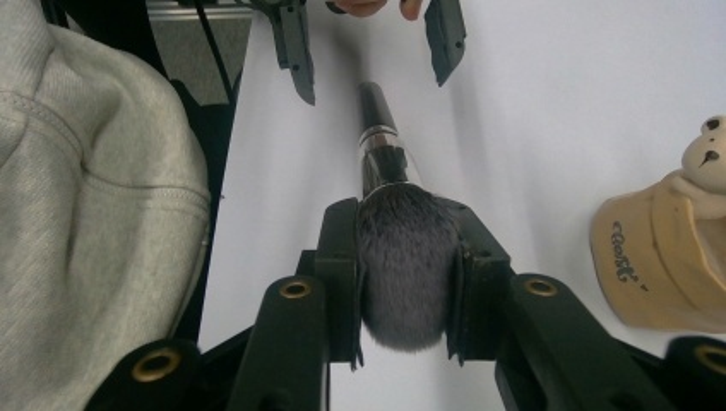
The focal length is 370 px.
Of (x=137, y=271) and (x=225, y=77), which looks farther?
(x=225, y=77)

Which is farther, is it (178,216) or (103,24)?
(103,24)

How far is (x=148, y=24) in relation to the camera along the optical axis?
435mm

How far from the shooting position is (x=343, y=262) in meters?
0.073

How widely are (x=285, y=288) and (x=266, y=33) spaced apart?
30.6 cm

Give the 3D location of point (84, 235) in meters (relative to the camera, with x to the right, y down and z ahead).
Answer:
(-0.193, 0.021, 0.257)

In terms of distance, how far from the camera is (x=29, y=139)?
0.210 meters

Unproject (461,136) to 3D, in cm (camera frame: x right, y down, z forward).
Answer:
(7.2, -5.0, 27.0)

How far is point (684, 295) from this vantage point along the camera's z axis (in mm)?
166

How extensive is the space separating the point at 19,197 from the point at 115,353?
113 millimetres

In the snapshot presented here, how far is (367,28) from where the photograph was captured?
12.37 inches

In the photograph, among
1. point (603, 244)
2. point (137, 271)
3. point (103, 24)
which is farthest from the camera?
point (103, 24)

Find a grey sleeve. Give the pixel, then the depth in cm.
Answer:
[86,213], 26.2 cm

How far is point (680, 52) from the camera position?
293mm

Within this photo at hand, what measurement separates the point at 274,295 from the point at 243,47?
1354 mm

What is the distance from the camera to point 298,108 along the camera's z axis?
0.285 meters

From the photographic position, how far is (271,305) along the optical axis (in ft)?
0.209

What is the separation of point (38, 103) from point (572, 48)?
0.377 m
